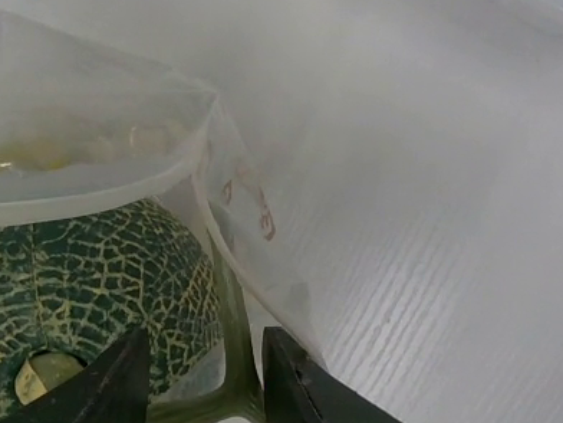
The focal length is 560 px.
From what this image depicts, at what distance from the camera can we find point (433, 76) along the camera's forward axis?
286 millimetres

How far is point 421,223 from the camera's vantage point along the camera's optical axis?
11.30 inches

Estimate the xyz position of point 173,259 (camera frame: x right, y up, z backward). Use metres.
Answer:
(-0.036, -0.016, -0.183)

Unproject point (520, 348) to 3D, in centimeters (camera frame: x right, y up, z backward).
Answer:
(11.8, -6.9, -28.8)

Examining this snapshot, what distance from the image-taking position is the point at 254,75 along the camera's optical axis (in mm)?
286

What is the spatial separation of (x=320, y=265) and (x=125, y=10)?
16.2cm

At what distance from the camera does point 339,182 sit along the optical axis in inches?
11.30

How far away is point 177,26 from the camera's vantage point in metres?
0.286

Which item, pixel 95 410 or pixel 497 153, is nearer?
pixel 95 410

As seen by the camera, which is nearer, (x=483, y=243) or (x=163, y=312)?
(x=163, y=312)

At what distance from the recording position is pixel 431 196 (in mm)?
287

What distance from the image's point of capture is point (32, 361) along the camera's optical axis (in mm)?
158

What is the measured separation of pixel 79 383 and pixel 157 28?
228 mm

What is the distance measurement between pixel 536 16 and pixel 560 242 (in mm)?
107

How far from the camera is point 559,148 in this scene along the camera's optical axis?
28.6 centimetres

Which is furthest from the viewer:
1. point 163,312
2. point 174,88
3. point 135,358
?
point 174,88

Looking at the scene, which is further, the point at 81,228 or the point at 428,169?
the point at 428,169

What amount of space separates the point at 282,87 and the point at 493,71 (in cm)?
10.0

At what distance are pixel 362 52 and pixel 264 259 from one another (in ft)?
0.365

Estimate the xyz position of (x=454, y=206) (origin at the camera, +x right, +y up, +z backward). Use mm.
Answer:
(84, 2, -287)

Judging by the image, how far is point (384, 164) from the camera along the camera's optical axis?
0.287m

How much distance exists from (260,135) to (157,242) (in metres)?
0.118

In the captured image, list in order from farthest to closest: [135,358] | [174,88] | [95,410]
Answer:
[174,88], [135,358], [95,410]
